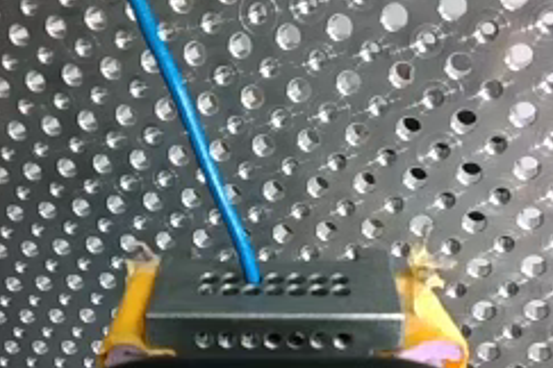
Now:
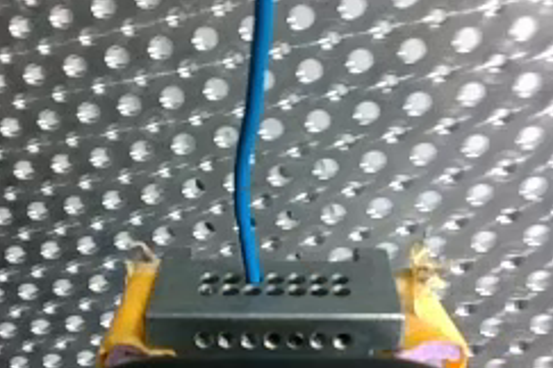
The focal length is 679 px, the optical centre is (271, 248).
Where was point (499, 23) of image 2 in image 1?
out of view
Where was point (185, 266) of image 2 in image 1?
on the gripper
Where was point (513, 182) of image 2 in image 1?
out of view
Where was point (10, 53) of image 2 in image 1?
out of view
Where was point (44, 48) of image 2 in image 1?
out of view
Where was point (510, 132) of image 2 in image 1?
out of view
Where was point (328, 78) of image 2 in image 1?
out of view
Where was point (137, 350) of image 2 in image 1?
on the gripper
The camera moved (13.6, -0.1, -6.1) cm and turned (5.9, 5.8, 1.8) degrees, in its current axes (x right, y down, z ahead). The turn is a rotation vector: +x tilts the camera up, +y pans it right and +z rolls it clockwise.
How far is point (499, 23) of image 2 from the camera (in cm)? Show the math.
In image 1: out of view, so can't triangulate
Depth ≈ 25.0 cm
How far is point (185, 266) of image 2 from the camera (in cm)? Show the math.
In image 1: it moves with the camera, so can't triangulate
Depth ≈ 12.6 cm
